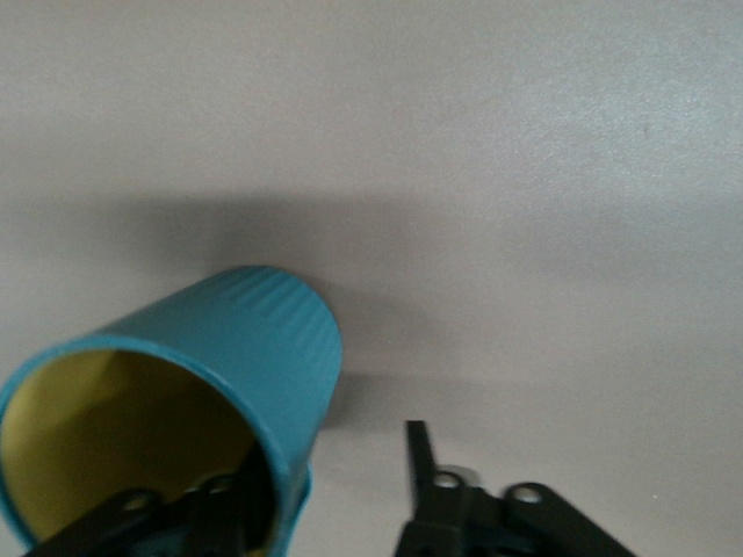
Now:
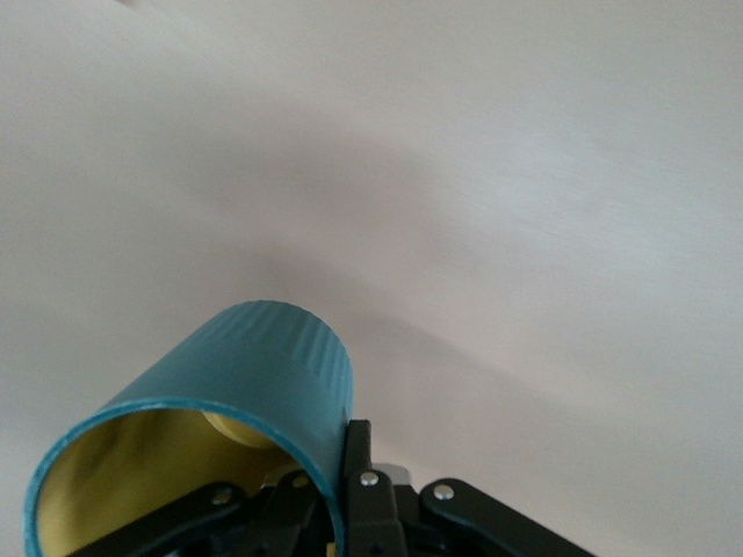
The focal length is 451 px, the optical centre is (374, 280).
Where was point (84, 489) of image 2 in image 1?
moved
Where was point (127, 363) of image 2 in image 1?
[599, 447]
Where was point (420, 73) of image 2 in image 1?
out of view
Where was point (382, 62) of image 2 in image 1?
out of view
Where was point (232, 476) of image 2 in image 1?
moved
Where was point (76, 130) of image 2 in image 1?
[449, 144]
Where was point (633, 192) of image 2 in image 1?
out of view
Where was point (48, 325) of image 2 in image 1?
[469, 435]
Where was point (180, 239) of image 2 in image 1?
[646, 236]
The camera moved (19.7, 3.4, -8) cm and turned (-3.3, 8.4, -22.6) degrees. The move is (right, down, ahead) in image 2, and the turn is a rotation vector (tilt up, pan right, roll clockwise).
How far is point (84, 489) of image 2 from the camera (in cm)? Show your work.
In image 1: it moved, so can't triangulate
Depth ≈ 13.5 cm
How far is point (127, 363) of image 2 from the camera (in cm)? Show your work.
In image 1: (599, 447)
Lens distortion: small
Corrected for the turn = (599, 447) rotated by (3.3, -8.4, 22.6) degrees = (450, 467)
Parallax in x = 450 − 127 = 323 px
Pixels from centre = 450 − 374 = 76 px
Depth = (focal length × move right − pixels from centre × move ahead) / parallax = (451 × 19.7 − 76 × (-8)) / 323 = (8884.7 − (-608)) / 323 = 9492.7 / 323 = 29.4 cm
